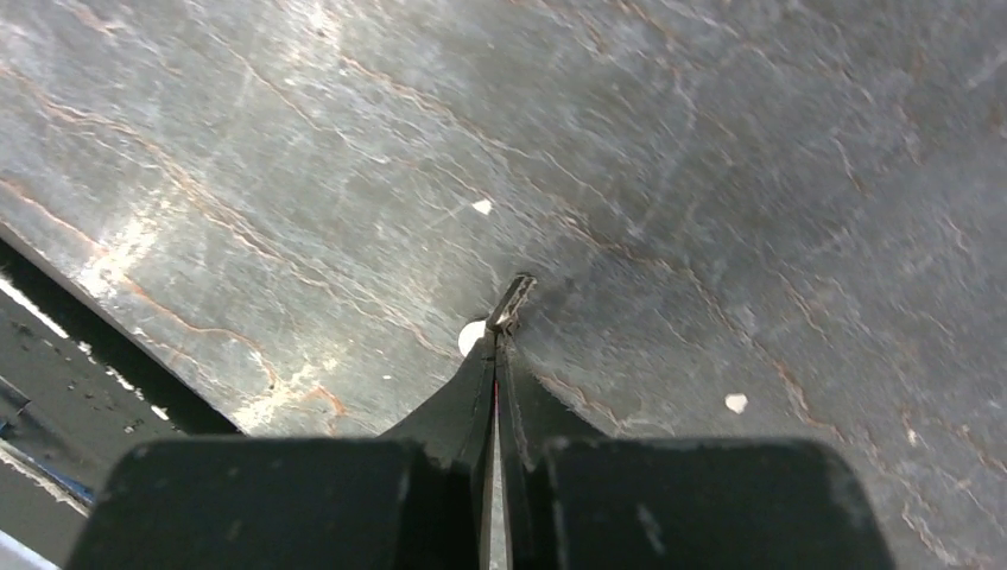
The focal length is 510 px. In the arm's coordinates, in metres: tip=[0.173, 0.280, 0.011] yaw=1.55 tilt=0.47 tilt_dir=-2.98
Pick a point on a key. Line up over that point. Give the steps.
Key: pixel (511, 303)
Spot straight below the gripper: (499, 335)
Offset right in the image ~ 0.004 m
Offset up in the image ~ 0.012 m
Image right, in the arm's axes = (cos(yaw), sin(yaw)) = (cos(1.55), sin(1.55)) = (0.021, 1.000)
Image up, in the arm's axes = (-sin(yaw), cos(yaw)) = (-1.000, 0.021)
Move = offset right * image right + offset up * image up = 0.004 * (0.021, 1.000) + 0.012 * (-1.000, 0.021) = (-0.012, 0.004) m
Goal = tip + move = (0.173, 0.280) + (-0.012, 0.004) = (0.161, 0.284) m
Length of the move = sqrt((-0.012)**2 + 0.004**2) = 0.013 m
Lined up before moving (within 0.02 m)? 0.013 < 0.02, so yes
